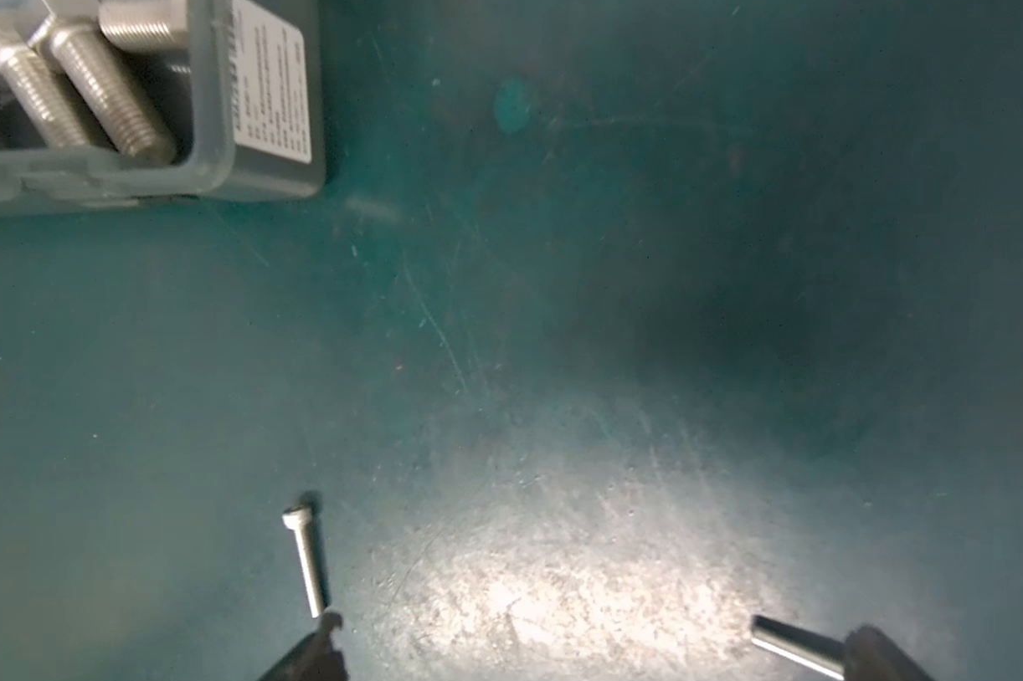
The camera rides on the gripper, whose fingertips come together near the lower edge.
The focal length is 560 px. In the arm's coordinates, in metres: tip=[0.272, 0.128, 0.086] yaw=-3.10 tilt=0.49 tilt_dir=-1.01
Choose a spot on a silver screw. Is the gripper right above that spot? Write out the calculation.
Silver screw: pixel (59, 12)
Spot straight below the gripper: (646, 511)
Offset right in the image ≈ -0.173 m
Offset up in the image ≈ 0.140 m
Image right, in the arm's axes = (cos(yaw), sin(yaw)) = (cos(-3.10), sin(-3.10)) = (-0.999, -0.042)
Image up, in the arm's axes = (-sin(yaw), cos(yaw)) = (0.042, -0.999)
Move = offset right × image right + offset up × image up = -0.173 × (-0.999, -0.042) + 0.140 × (0.042, -0.999) = (0.179, -0.133) m
Goal = tip + move = (0.272, 0.128) + (0.179, -0.133) = (0.451, -0.005) m
Length of the move = √(0.179² + (-0.133)²) = 0.223 m
Lined up (within 0.02 m)? 0.223 ≥ 0.02, so no
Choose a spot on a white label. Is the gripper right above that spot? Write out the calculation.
White label: pixel (266, 43)
Spot straight below the gripper: (646, 511)
Offset right in the image ≈ -0.094 m
Offset up in the image ≈ 0.121 m
Image right, in the arm's axes = (cos(yaw), sin(yaw)) = (cos(-3.10), sin(-3.10)) = (-0.999, -0.042)
Image up, in the arm's axes = (-sin(yaw), cos(yaw)) = (0.042, -0.999)
Move = offset right × image right + offset up × image up = -0.094 × (-0.999, -0.042) + 0.121 × (0.042, -0.999) = (0.099, -0.117) m
Goal = tip + move = (0.272, 0.128) + (0.099, -0.117) = (0.371, 0.011) m
Length of the move = √(0.099² + (-0.117)²) = 0.153 m
Lined up (within 0.02 m)? 0.153 ≥ 0.02, so no
